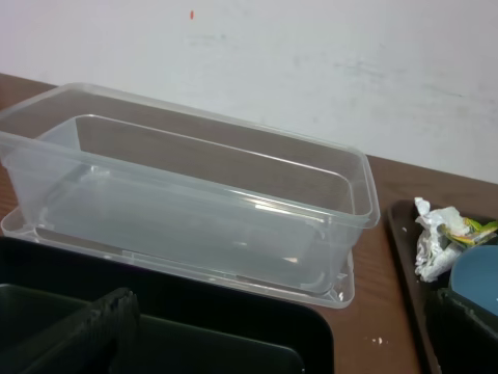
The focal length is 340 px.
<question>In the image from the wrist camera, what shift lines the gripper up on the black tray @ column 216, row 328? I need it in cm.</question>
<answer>left by 5.1 centimetres, then down by 14.0 centimetres</answer>
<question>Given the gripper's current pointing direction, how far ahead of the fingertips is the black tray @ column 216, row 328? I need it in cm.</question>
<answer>11.4 centimetres</answer>
